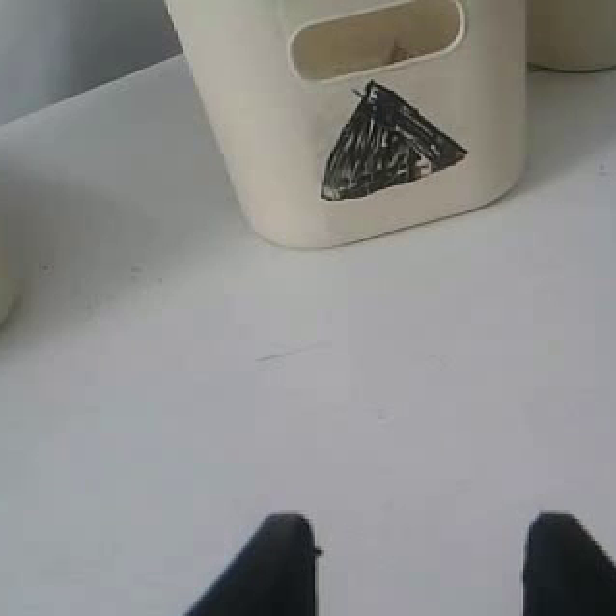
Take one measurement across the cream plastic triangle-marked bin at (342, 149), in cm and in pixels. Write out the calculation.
Physical size ≈ 15.9 cm
Opposite edges: (196, 77), (524, 77)
Apparent size = 524 − 196 = 328 px
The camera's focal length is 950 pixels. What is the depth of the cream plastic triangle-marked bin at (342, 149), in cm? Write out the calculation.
Distance = focal length × physical size / apparent size = 950 × 15.9 / 328 = 46.1 cm
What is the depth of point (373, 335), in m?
0.426
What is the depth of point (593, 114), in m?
0.581
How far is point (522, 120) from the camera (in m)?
0.492
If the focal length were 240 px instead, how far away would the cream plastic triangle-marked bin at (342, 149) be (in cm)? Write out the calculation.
Distance = focal length × physical size / apparent size = 240 × 15.9 / 328 = 11.6 cm
